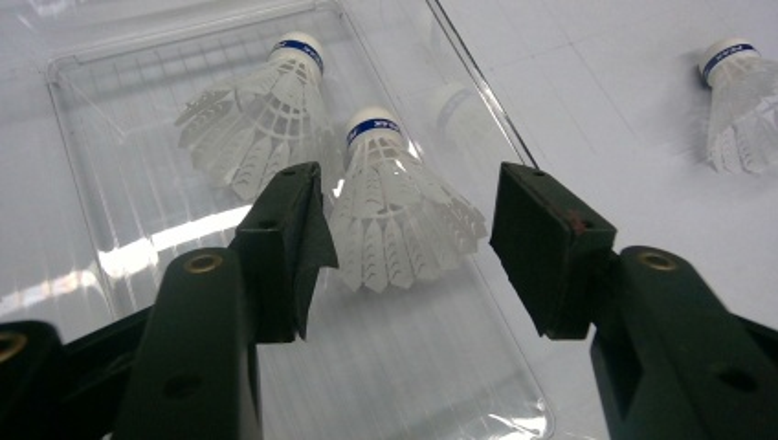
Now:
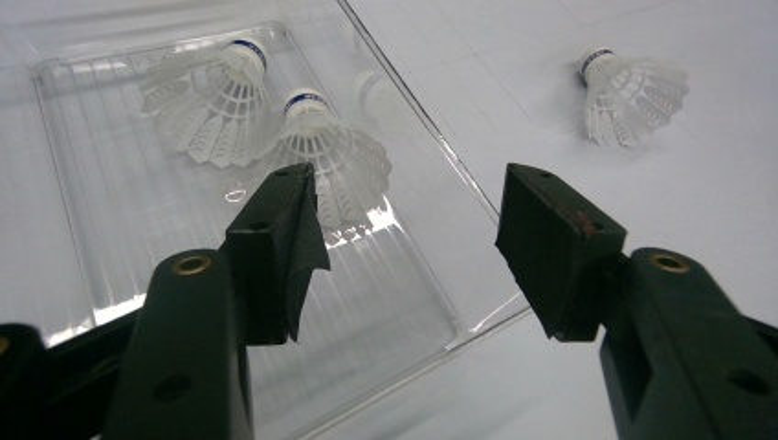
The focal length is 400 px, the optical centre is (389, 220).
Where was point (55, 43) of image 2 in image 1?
[70, 32]
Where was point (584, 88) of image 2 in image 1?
[705, 92]
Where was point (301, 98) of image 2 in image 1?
[370, 124]
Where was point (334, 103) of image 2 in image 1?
[402, 114]
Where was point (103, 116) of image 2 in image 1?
[131, 134]
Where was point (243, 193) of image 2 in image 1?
hidden
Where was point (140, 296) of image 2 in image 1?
hidden
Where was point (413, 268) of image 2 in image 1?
[495, 335]
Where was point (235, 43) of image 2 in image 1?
[286, 45]
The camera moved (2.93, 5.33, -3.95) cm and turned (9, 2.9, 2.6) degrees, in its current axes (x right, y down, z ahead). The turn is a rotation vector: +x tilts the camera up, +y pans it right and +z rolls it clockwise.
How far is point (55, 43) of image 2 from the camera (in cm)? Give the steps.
In image 1: (70, 32)
Lens distortion: small
Corrected for the turn = (70, 32) rotated by (-9, -2.9, -2.6) degrees = (48, 112)
Shift in y = 112 − 43 = 69 px
Pixels from centre = 112 − 220 = -108 px
Depth = (focal length × move down − pixels from centre × move ahead) ÷ shift = (400 × 5.33 − (-108) × (-3.95)) ÷ 69 = (2132 − 426.6) ÷ 69 = 1705.4 ÷ 69 = 24.7 cm
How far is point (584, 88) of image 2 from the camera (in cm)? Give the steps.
In image 1: (705, 92)
Lens distortion: small
Corrected for the turn = (705, 92) rotated by (-9, -2.9, -2.6) degrees = (658, 149)
Shift in x = 658 − 584 = 74 px
Pixels from centre = 658 − 389 = 269 px
Depth = (focal length × move right − pixels from centre × move ahead) ÷ shift = (400 × 2.93 − 269 × (-3.95)) ÷ 74 = (1172 − (-1062.55)) ÷ 74 = 2234.55 ÷ 74 = 30.2 cm
